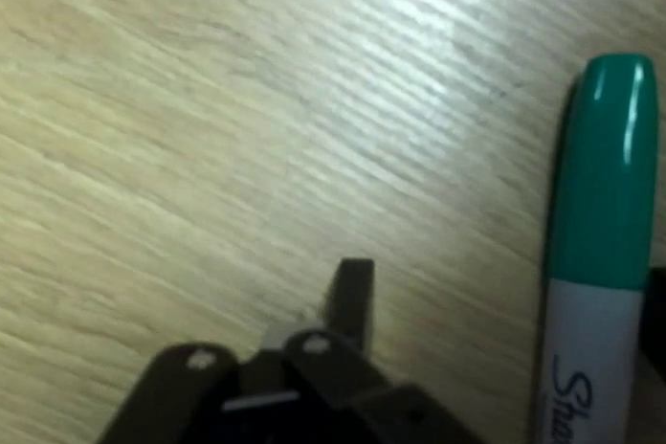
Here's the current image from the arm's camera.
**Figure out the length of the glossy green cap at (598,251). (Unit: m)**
~0.050 m

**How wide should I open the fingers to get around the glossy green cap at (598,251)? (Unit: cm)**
~2.0 cm

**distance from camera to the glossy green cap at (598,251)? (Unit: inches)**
~5.8 in

